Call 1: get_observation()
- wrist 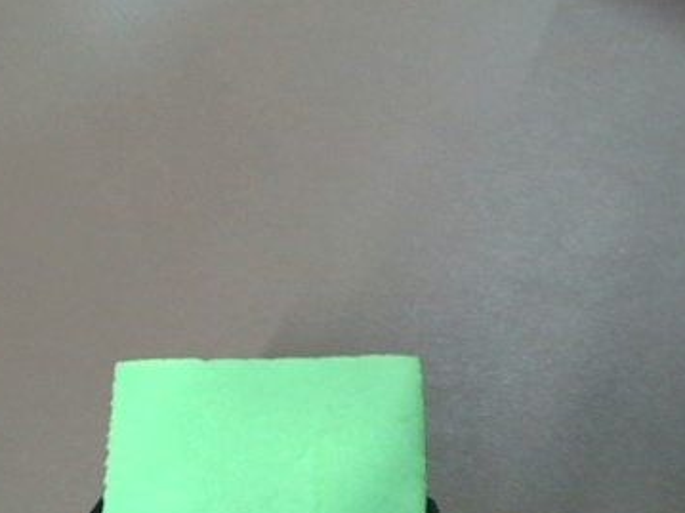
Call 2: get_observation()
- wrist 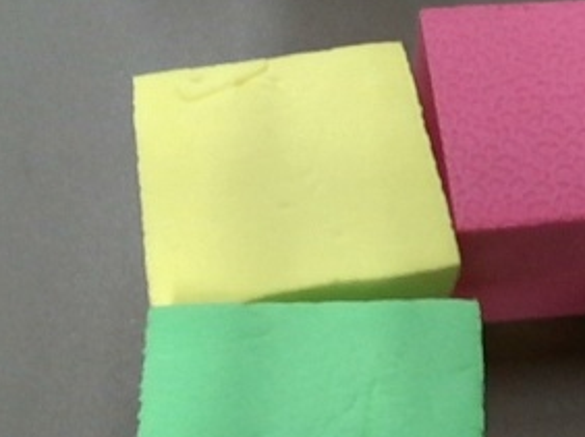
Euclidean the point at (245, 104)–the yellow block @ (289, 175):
0.02 meters
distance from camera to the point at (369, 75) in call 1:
0.28 meters
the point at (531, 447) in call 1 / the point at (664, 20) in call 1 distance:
0.17 meters
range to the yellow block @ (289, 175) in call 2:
0.17 meters
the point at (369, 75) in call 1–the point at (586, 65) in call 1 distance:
0.08 meters
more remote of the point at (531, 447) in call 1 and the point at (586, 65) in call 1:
The point at (586, 65) in call 1
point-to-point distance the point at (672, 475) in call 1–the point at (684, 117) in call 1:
0.12 meters
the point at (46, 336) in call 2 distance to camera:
0.22 meters
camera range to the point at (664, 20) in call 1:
0.28 meters
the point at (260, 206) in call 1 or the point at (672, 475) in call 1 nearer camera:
The point at (672, 475) in call 1
